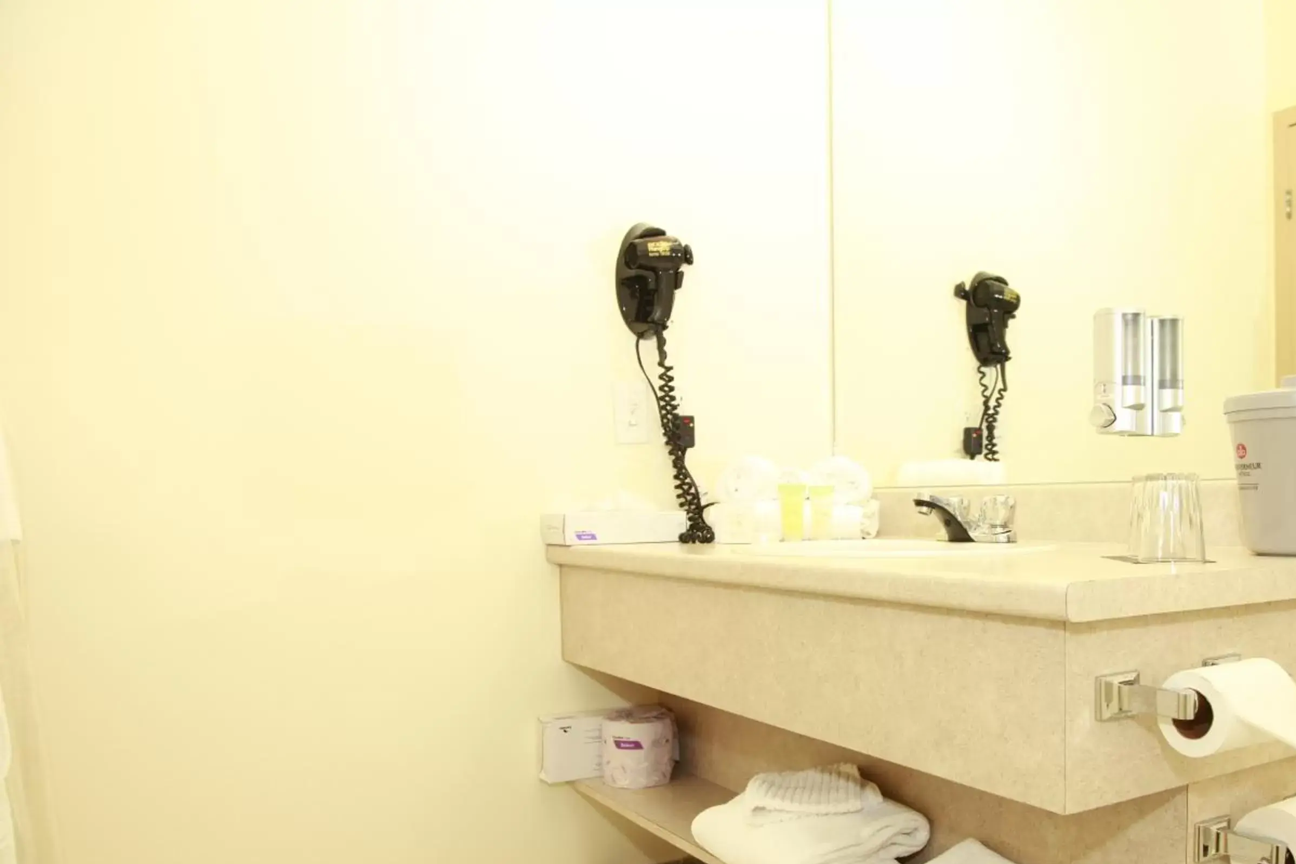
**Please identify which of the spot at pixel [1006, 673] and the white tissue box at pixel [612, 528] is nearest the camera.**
spot at pixel [1006, 673]

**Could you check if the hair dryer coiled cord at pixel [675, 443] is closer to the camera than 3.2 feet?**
no

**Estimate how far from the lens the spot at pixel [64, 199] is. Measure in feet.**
5.6

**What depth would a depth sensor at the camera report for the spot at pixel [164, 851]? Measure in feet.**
5.9

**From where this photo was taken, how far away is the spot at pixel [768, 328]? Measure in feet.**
7.3

